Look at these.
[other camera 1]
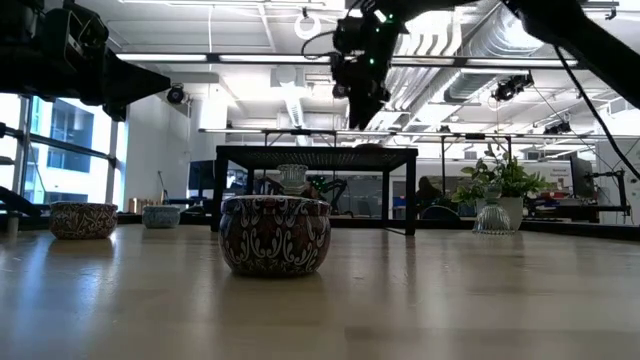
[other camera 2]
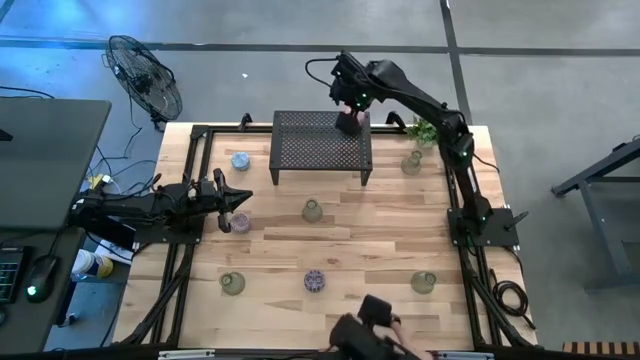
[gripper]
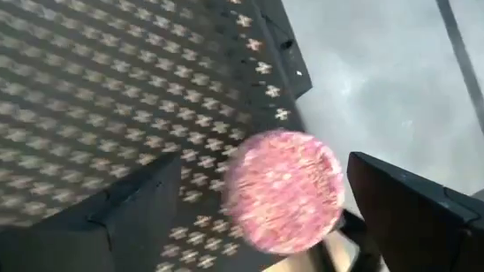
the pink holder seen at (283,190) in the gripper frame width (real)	6 cm.
